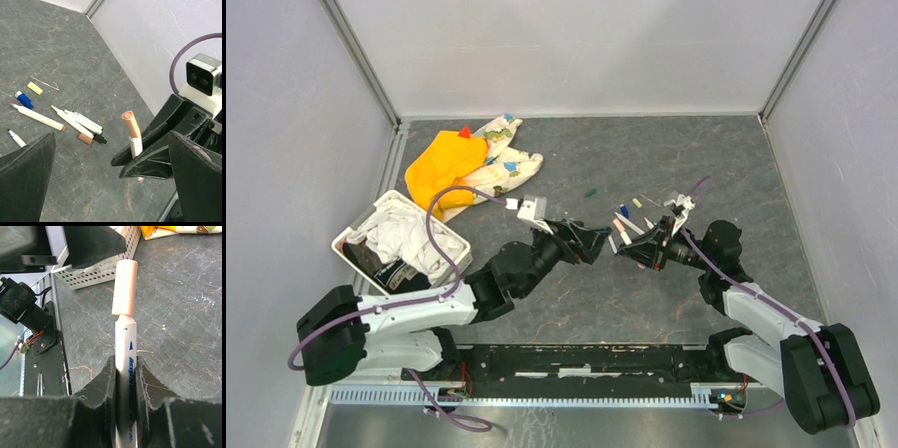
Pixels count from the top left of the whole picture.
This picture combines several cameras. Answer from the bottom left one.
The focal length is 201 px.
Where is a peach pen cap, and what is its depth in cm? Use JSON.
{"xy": [125, 286], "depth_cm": 11.0}
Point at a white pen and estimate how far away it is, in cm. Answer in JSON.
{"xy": [125, 346], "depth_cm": 11.3}
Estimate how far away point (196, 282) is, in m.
0.381
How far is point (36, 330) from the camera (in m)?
0.520
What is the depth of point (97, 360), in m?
0.391
